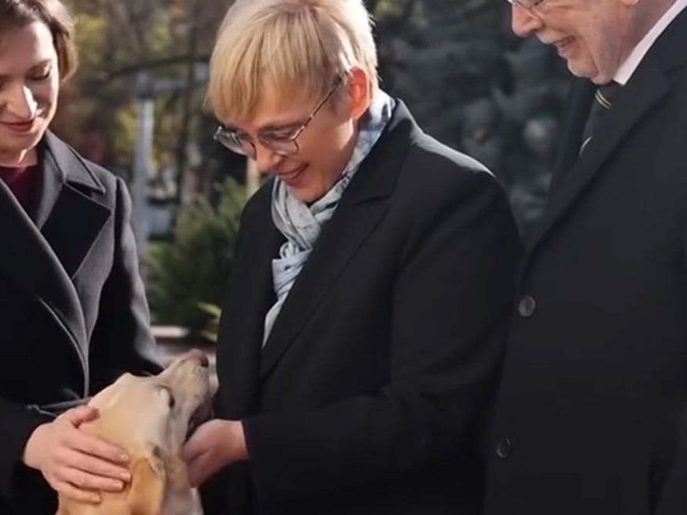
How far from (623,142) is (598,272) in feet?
0.69

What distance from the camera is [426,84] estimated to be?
2160cm

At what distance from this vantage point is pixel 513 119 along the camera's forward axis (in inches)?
786

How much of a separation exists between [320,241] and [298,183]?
0.13m

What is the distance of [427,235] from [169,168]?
141 ft

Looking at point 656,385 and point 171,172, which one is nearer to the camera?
point 656,385

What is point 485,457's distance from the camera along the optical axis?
3130mm

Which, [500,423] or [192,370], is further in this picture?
[192,370]

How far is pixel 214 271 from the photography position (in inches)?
741

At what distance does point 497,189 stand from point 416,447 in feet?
1.65

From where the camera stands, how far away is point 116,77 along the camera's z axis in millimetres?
36670

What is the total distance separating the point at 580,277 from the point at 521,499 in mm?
396

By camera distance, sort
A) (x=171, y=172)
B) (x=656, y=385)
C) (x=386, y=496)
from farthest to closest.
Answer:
(x=171, y=172) → (x=386, y=496) → (x=656, y=385)

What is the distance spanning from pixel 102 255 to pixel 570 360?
4.11 feet

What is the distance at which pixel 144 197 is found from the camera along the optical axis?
1046 inches

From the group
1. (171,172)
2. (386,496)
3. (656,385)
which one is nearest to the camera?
(656,385)

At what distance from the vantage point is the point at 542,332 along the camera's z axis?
283 centimetres

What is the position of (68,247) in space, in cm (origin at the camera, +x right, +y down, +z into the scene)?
(-56, -2, 359)

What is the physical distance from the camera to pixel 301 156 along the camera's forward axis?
3.21 metres

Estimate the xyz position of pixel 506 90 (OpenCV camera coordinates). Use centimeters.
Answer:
(196, -201, 2113)

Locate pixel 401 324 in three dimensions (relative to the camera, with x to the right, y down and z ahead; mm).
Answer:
(103, 118, 3116)

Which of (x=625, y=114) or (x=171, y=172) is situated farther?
(x=171, y=172)

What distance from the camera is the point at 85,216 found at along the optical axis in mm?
3647
